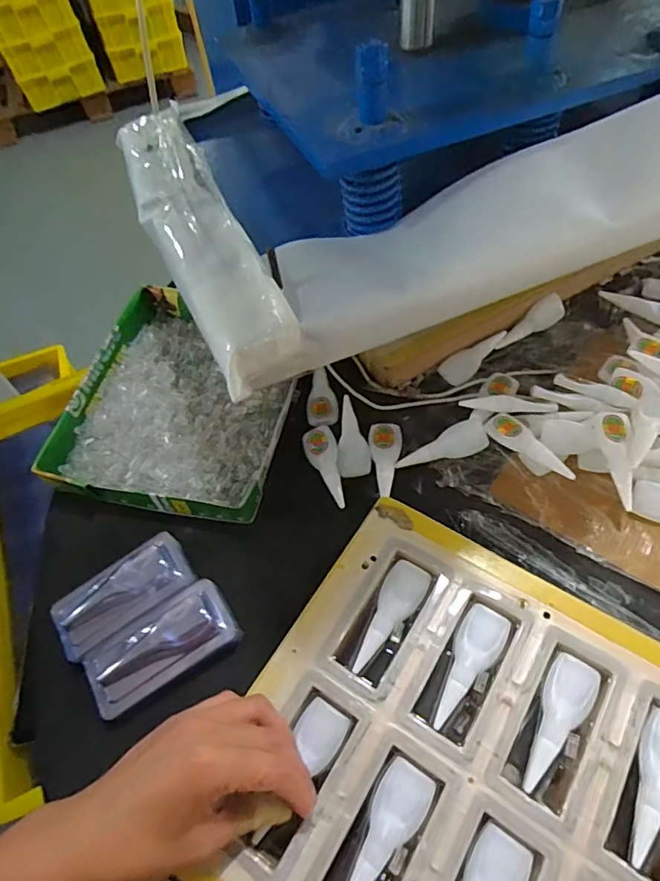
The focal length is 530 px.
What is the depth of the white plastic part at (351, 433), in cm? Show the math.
Edge pixels: (346, 395), (356, 477)
Actual size: about 7.8 cm
Apparent size = sqrt((356 - 346)^2 + (477 - 395)^2) = 83 px
Distance = focal length * actual size / apparent size = 530 * 7.8 / 83 = 49.8 cm
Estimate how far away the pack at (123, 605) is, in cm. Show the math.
Edge pixels: (60, 638), (183, 551)
Actual size: about 12.1 cm
Apparent size = sqrt((183 - 60)^2 + (638 - 551)^2) = 151 px
Distance = focal length * actual size / apparent size = 530 * 12.1 / 151 = 42.5 cm
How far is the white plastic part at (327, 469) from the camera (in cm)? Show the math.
Edge pixels: (314, 428), (341, 509)
Actual size: about 7.8 cm
Apparent size = sqrt((341 - 314)^2 + (509 - 428)^2) = 85 px
Distance = focal length * actual size / apparent size = 530 * 7.8 / 85 = 48.6 cm
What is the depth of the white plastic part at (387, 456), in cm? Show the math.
Edge pixels: (385, 423), (385, 497)
Actual size: about 6.8 cm
Apparent size = 497 - 423 = 74 px
Distance = focal length * actual size / apparent size = 530 * 6.8 / 74 = 48.7 cm
